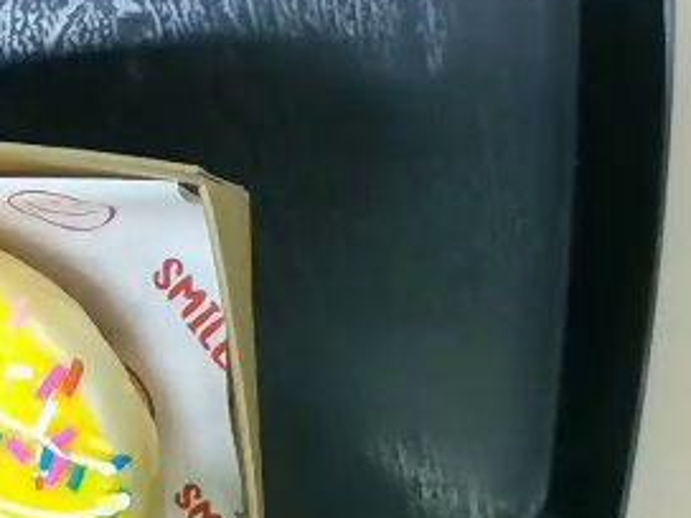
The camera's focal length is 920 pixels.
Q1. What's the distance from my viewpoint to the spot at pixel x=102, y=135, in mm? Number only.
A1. 257

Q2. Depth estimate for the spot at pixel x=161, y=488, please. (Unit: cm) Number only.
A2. 15.8

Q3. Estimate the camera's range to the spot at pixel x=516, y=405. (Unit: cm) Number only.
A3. 29.4

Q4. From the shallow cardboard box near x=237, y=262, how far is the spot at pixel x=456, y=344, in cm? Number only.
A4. 15.2

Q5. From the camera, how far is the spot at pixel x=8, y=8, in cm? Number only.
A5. 24.3

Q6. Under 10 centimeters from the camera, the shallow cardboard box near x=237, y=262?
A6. No.

